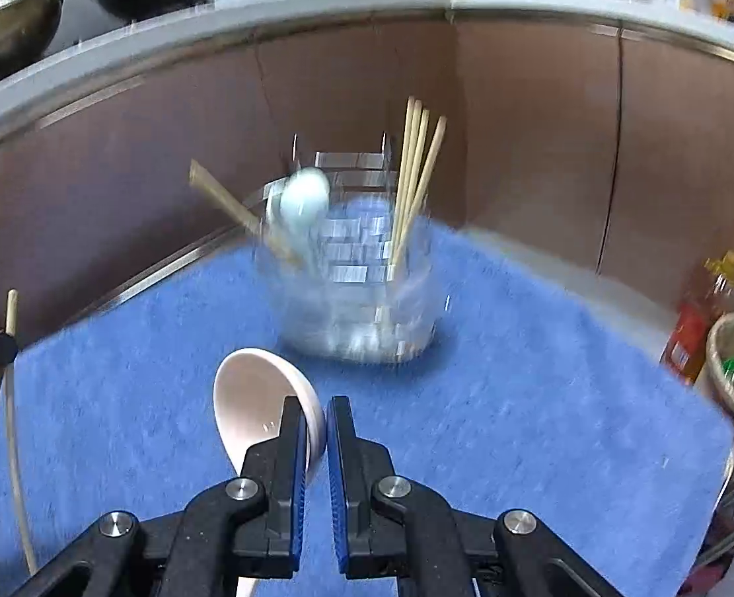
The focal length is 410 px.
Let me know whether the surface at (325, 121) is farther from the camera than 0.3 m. Yes.
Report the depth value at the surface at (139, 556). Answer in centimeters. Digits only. 5.4
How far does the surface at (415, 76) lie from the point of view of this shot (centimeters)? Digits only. 86.8
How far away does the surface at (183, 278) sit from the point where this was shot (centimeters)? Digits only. 49.9
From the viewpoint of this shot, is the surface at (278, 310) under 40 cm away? Yes.
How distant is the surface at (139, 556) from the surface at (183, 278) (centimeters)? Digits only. 49.4
